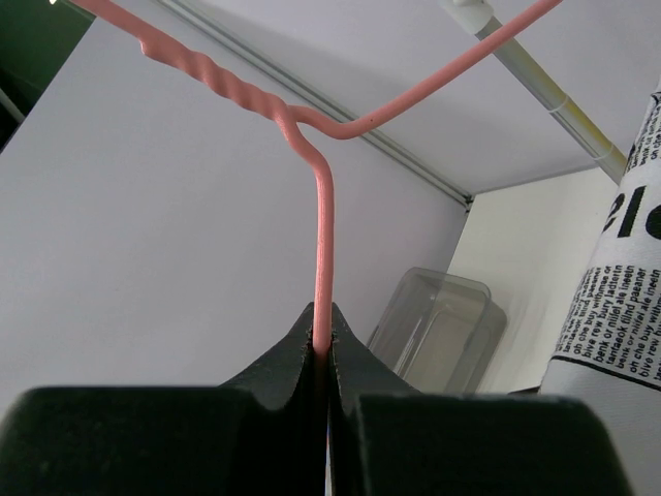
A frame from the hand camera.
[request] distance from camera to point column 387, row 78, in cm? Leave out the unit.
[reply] 78.5
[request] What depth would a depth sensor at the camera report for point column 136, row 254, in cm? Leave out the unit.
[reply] 79.9
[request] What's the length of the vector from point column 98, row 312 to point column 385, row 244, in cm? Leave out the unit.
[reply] 64.4
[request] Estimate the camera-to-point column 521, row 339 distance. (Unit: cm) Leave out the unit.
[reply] 71.0
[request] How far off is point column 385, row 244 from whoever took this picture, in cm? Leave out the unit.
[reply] 100.9
